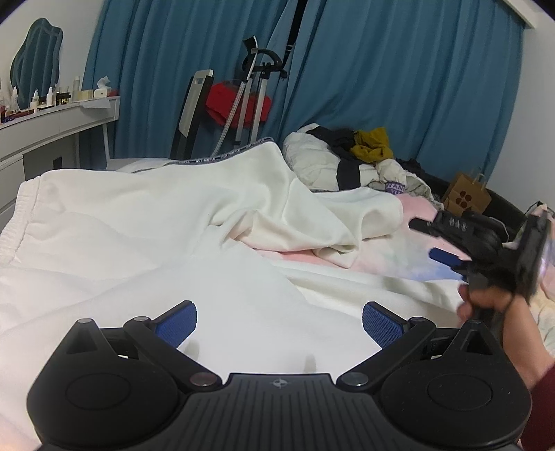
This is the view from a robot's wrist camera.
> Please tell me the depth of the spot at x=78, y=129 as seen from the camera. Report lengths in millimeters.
1005 mm, roughly.
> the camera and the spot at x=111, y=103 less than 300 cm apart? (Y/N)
Y
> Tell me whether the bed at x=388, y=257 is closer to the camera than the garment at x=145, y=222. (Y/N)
N
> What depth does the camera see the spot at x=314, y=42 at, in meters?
It's about 1.208 m away.
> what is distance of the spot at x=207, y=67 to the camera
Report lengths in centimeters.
The depth is 130.9 cm.
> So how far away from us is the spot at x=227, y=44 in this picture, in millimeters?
Around 1232 mm.
